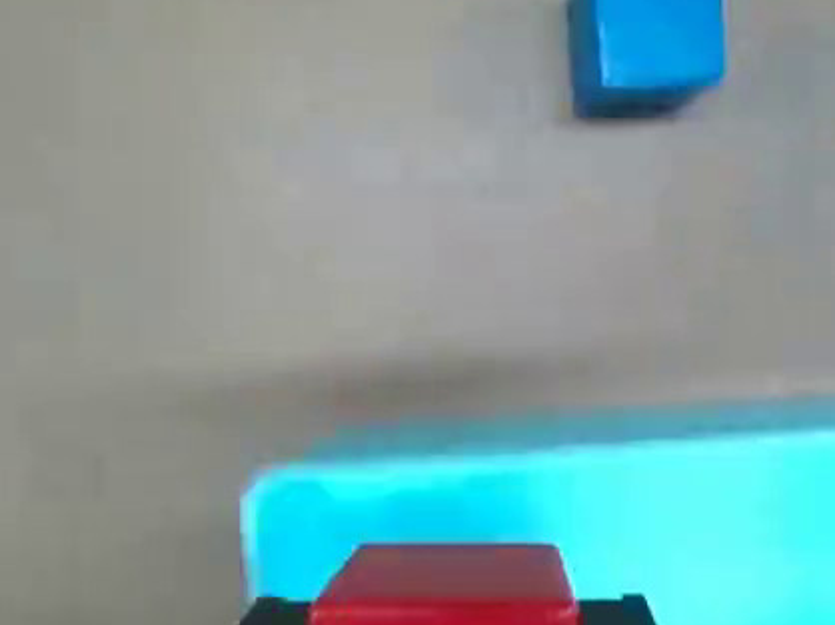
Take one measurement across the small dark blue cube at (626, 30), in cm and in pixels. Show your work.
Real span ≈ 6.1 cm
Edge pixels: (570, 32), (724, 27)
Apparent span = √((724 − 570)² + (32 − 27)²) = 154 px
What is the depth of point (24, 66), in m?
0.308
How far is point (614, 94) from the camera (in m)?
0.294
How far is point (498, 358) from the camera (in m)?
0.342
